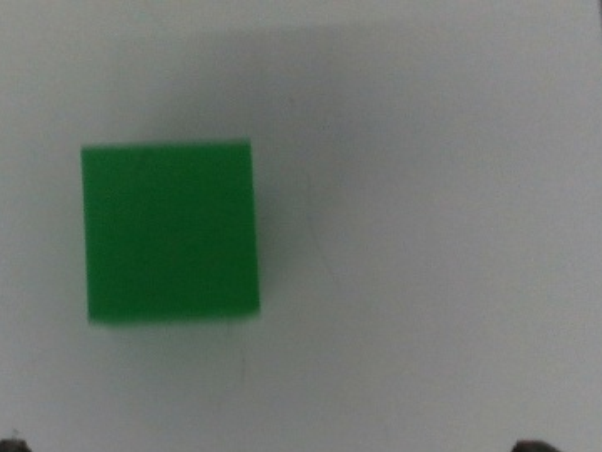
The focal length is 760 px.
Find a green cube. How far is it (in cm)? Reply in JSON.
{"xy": [168, 191], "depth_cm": 21.9}
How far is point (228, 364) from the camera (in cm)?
26.8
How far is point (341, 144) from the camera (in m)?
0.278
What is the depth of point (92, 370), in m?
0.266
